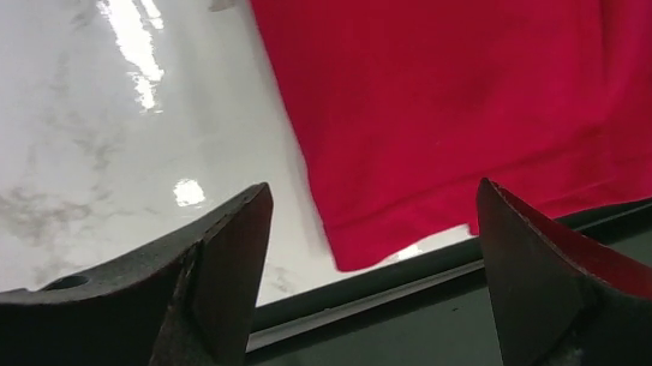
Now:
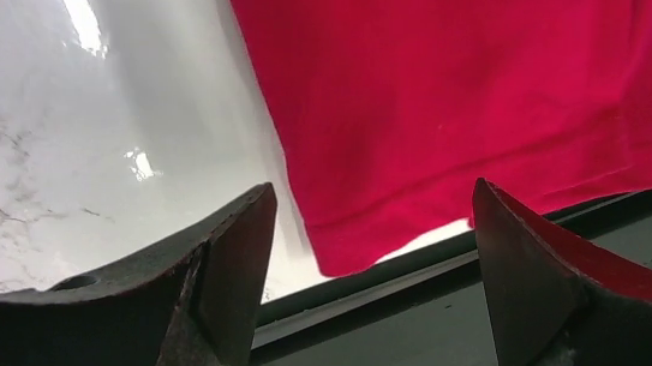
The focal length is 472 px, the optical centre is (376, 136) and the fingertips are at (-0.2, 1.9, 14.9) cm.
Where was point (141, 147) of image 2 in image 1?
[193, 159]
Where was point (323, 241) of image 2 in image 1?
[339, 240]
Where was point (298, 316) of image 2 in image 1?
[319, 314]
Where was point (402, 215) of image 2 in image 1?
[409, 219]
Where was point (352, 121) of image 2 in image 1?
[361, 137]
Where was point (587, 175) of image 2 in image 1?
[574, 187]
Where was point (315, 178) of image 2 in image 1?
[331, 184]
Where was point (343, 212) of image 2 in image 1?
[356, 215]
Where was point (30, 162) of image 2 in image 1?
[109, 169]
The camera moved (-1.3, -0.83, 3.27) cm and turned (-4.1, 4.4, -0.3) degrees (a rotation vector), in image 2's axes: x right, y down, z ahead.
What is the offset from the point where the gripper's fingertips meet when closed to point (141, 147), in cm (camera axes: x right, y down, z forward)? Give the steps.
In image 1: (193, 159)
Lens distortion: small
Corrected for the turn = (193, 159) rotated by (4.1, -4.4, 0.3) degrees = (150, 124)
Disparity in y = 124 − 147 = -23 px
Pixels from centre = 124 − 136 = -12 px
Depth = (focal length × move down − pixels from centre × move ahead) ÷ disparity = (472 × (-0.83) − (-12) × 3.27) ÷ (-23) = (-391.76 − (-39.24)) ÷ (-23) = -352.52 ÷ (-23) = 15.3 cm
Right of the camera = (x − centre x) × depth ÷ focal length = (141 − 376) × 15.3 ÷ 472 = -7.6 cm
Down from the camera = (y − centre y) × depth ÷ focal length = (147 − 136) × 15.3 ÷ 472 = 0.4 cm
From the fingertips = (right, down, depth) − fingertips = (-7.6, 0.4, 15.3) − (-0.2, 1.9, 14.9) = (-7.4, -1.5, 0.4) cm
Is that point where the fingertips would close? no
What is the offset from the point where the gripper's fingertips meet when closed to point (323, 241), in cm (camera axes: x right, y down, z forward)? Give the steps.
In image 1: (339, 240)
Lens distortion: small
Corrected for the turn = (339, 240) rotated by (4.1, -4.4, 0.3) degrees = (302, 206)
Disparity in y = 206 − 241 = -35 px
Pixels from centre = 206 − 136 = 70 px
Depth = (focal length × move down − pixels from centre × move ahead) ÷ disparity = (472 × (-0.83) − 70 × 3.27) ÷ (-35) = (-391.76 − 228.9) ÷ (-35) = -620.66 ÷ (-35) = 17.7 cm
Right of the camera = (x − centre x) × depth ÷ focal length = (323 − 376) × 17.7 ÷ 472 = -2.0 cm
Down from the camera = (y − centre y) × depth ÷ focal length = (241 − 136) × 17.7 ÷ 472 = 3.9 cm
From the fingertips = (right, down, depth) − fingertips = (-2.0, 3.9, 17.7) − (-0.2, 1.9, 14.9) = (-1.8, 2.0, 2.8) cm
Is that point where the fingertips would close? no
